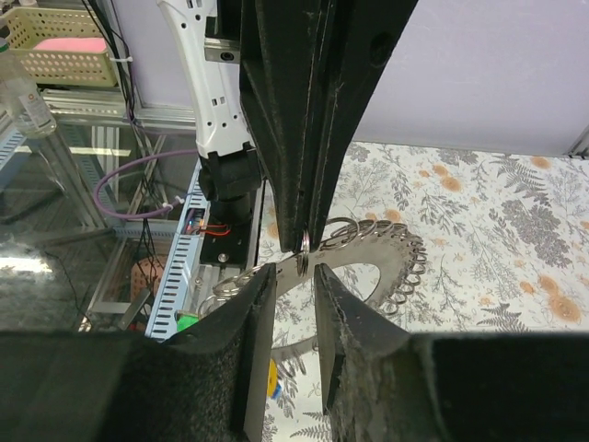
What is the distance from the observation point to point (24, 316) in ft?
1.522

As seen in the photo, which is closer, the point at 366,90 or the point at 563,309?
the point at 366,90

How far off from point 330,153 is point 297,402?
37.8 centimetres

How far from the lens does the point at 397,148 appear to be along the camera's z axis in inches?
29.53

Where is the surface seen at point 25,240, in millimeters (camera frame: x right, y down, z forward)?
(-414, 24, 541)

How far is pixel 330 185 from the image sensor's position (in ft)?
0.438

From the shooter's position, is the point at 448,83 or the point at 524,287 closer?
the point at 524,287

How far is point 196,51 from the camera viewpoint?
0.406m

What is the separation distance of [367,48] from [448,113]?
2.491 feet

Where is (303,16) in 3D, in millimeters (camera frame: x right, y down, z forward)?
(2, -60, 102)

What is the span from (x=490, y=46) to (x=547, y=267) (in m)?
0.415

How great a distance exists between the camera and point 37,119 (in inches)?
25.78

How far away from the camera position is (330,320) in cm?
9.1

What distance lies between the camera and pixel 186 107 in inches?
30.73

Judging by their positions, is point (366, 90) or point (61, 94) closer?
point (366, 90)

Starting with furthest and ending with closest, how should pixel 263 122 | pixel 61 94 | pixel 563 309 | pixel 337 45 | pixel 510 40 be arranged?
pixel 61 94
pixel 510 40
pixel 563 309
pixel 263 122
pixel 337 45

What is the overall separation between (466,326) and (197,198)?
46.4cm

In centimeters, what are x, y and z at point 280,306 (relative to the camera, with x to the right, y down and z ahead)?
(-2.4, 11.2, 50.1)

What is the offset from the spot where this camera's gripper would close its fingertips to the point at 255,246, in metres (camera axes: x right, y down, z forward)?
(-0.065, 0.014, 0.416)

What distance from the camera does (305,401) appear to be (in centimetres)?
42.5

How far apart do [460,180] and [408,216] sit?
16.1cm

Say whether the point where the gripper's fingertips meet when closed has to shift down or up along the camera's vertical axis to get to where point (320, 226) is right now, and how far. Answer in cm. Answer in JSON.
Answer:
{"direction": "up", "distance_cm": 1.8}

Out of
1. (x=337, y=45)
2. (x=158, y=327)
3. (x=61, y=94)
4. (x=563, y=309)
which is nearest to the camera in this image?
(x=337, y=45)

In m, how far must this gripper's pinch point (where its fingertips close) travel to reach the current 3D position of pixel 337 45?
0.085

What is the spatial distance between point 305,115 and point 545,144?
3.041 feet

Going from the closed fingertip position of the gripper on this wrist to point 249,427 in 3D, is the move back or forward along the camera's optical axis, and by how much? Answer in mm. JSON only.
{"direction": "back", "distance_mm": 77}

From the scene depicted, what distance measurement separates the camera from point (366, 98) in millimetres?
120
